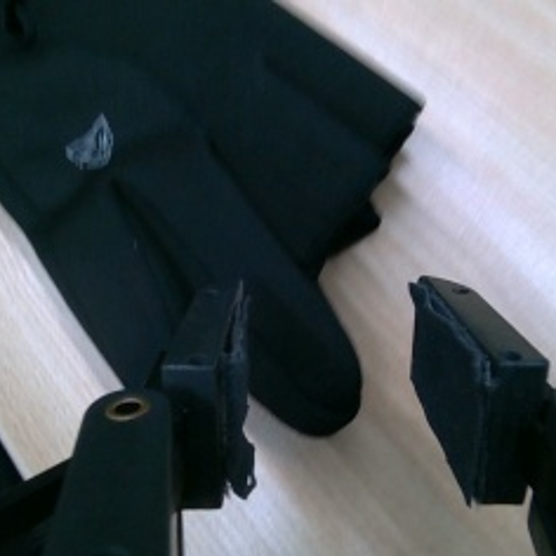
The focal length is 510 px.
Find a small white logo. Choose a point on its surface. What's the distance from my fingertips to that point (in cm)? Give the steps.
Where the fingertips would meet: pixel (329, 312), depth ≈ 11.2 cm
Small white logo: pixel (90, 149), depth ≈ 14.2 cm
Ahead = object depth − fingertip depth = 14.2 − 11.2 = 3.0 cm
Right of the fingertips ≈ -6.4 cm
Down from the fingertips ≈ -4.3 cm
Straight-line distance = √(ahead² + right² + down²) = √(3.0² + (-6.4)² + (-4.3)²) = 8.3 cm
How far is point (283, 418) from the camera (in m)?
0.13
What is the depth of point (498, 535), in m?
0.12
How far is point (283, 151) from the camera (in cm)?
13.7
